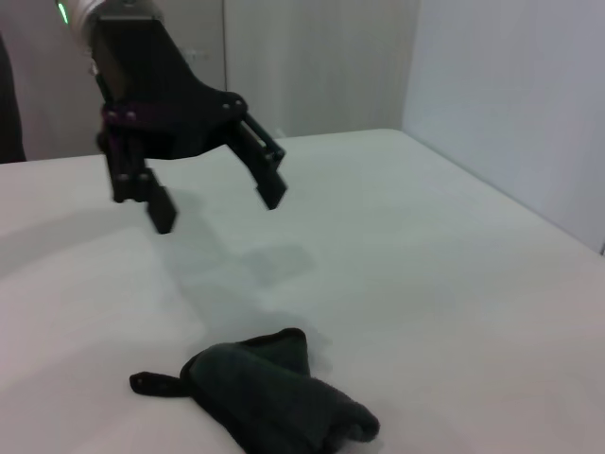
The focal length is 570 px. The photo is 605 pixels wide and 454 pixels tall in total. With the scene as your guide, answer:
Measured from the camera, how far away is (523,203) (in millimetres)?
662

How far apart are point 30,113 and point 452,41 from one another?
1.38 meters

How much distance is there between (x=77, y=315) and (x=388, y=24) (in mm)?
869

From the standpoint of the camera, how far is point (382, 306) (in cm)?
47.7

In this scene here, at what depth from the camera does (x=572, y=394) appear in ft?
1.33

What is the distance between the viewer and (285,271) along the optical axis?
1.678ft

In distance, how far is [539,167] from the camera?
2.074 ft

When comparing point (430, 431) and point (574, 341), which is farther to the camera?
point (574, 341)

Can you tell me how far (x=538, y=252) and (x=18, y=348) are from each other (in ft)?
1.54

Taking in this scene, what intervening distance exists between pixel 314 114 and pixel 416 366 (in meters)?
1.09

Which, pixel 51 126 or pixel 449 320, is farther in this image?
pixel 51 126

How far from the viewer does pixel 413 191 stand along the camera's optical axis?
678 mm

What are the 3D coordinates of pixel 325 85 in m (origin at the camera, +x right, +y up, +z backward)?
(0.040, 0.340, -1.363)

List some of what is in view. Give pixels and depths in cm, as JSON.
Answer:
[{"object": "rag", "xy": [275, 398], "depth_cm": 34.5}]

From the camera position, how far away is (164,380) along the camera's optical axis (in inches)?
14.93

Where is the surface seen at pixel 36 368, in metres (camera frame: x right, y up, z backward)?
(-0.185, -0.095, -0.394)

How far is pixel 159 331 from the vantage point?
43.3 cm

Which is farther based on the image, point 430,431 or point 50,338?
point 50,338
